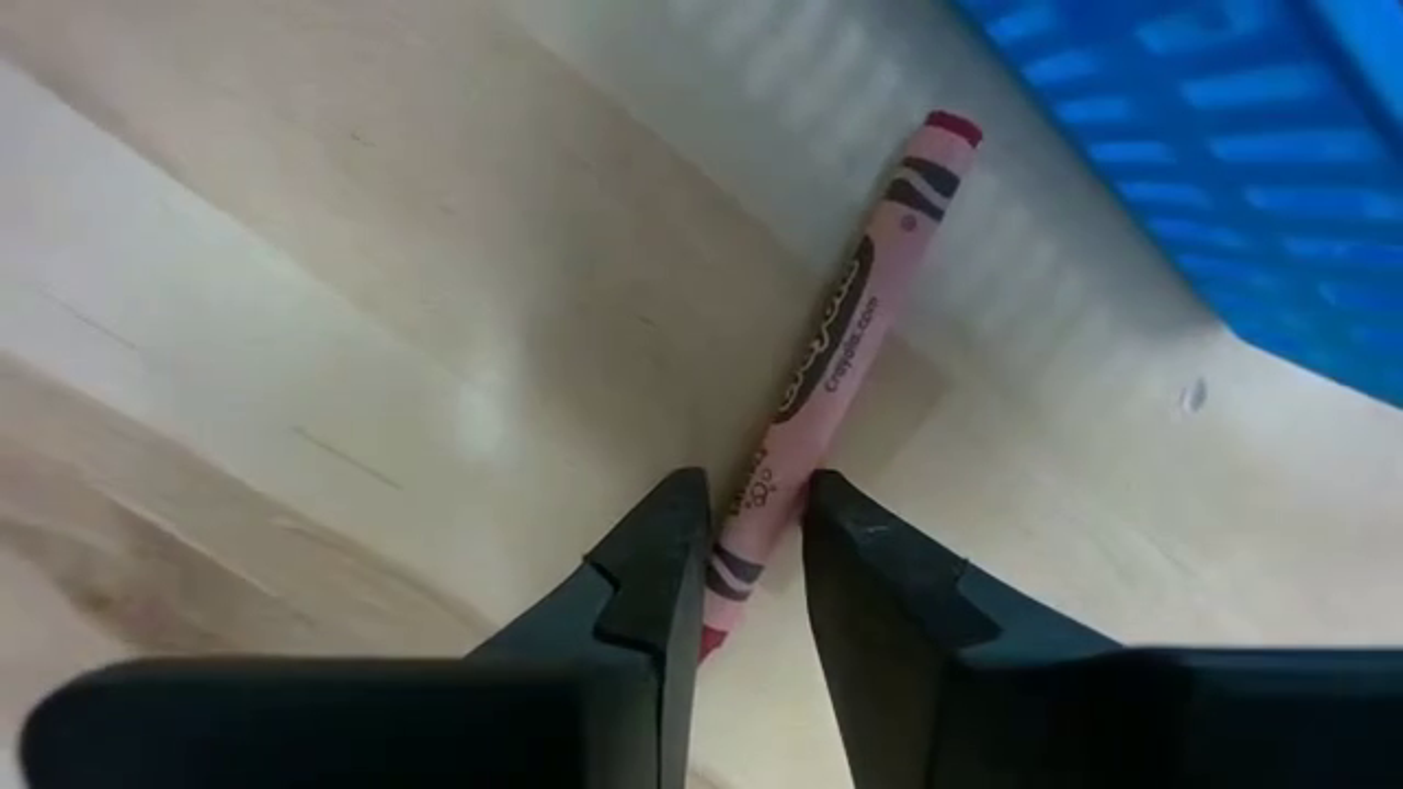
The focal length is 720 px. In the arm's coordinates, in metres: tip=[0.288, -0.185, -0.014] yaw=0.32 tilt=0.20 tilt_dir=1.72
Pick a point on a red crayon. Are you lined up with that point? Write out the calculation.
Red crayon: at (831, 382)
Spot straight below the gripper: (766, 510)
Error right in the image ≈ 0.007 m
Error up in the image ≈ 0.022 m
Image right, in the arm's axes = (cos(yaw), sin(yaw)) = (cos(0.32), sin(0.32)) = (0.949, 0.315)
Image up, in the arm's axes = (-sin(yaw), cos(yaw)) = (-0.315, 0.949)
Move = error right * image right + error up * image up = 0.007 * (0.949, 0.315) + 0.022 * (-0.315, 0.949) = (0.000, 0.023) m
Target = tip + move = (0.288, -0.185) + (0.000, 0.023) = (0.288, -0.162) m
Length of the move = sqrt(0.000^2 + 0.023^2) = 0.023 m
Lined up (within 0.02 m)? 0.023 >= 0.02, so no
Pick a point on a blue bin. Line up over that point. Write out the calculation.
Blue bin: at (1228, 154)
Spot straight below the gripper: (766, 510)
Error right in the image ≈ 0.043 m
Error up in the image ≈ 0.049 m
Image right, in the arm's axes = (cos(yaw), sin(yaw)) = (cos(0.32), sin(0.32)) = (0.949, 0.315)
Image up, in the arm's axes = (-sin(yaw), cos(yaw)) = (-0.315, 0.949)
Move = error right * image right + error up * image up = 0.043 * (0.949, 0.315) + 0.049 * (-0.315, 0.949) = (0.025, 0.060) m
Target = tip + move = (0.288, -0.185) + (0.025, 0.060) = (0.313, -0.125) m
Length of the move = sqrt(0.025^2 + 0.060^2) = 0.065 m
Lined up before the move (within 0.02 m)? 0.065 >= 0.02, so no
